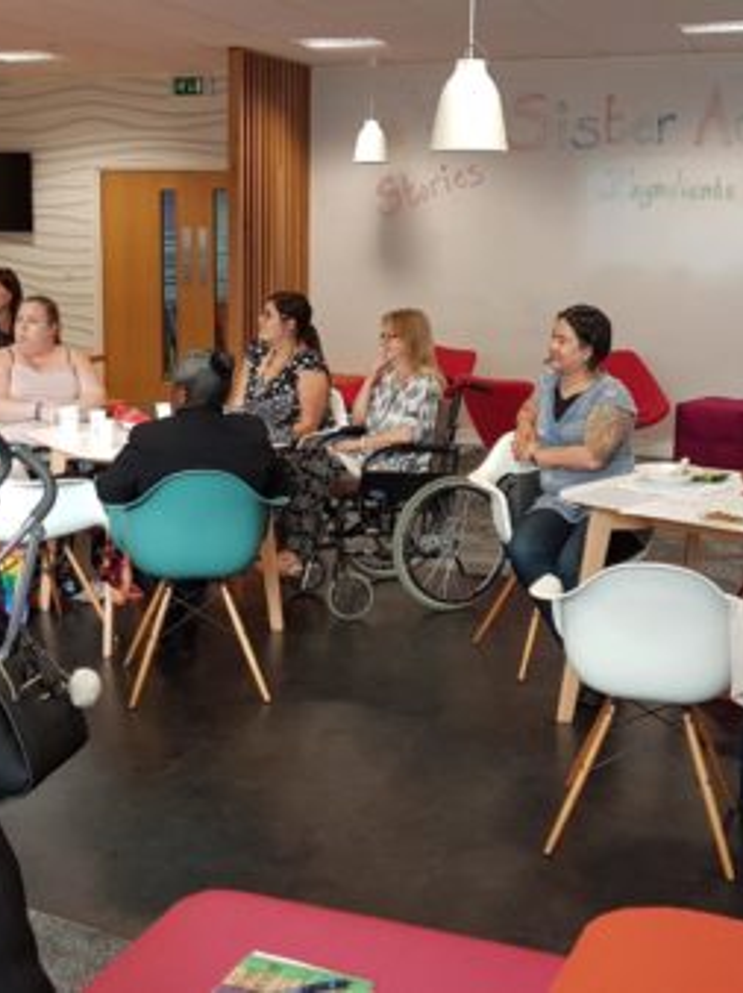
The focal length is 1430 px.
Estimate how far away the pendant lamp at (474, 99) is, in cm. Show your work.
Opposite edges: (469, 56), (469, 152)
Actual size ≈ 36.1 cm
Size in the image = 152 - 56 = 96 px
Distance from the camera = focal length * actual size / size in the image = 1430 * 36.1 / 96 = 537.7 cm
